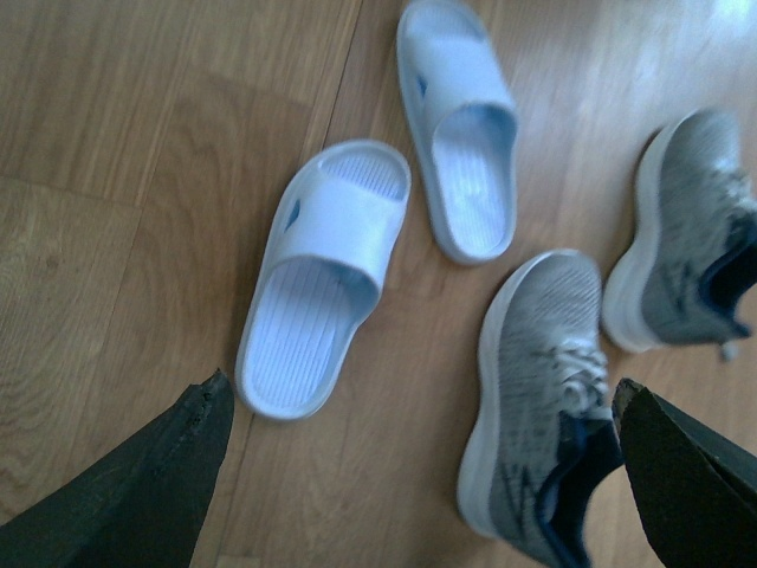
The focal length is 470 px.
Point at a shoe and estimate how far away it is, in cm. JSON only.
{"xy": [677, 286], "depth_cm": 39.9}
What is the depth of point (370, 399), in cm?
39.9
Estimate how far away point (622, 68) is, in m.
0.479
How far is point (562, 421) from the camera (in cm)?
33.5
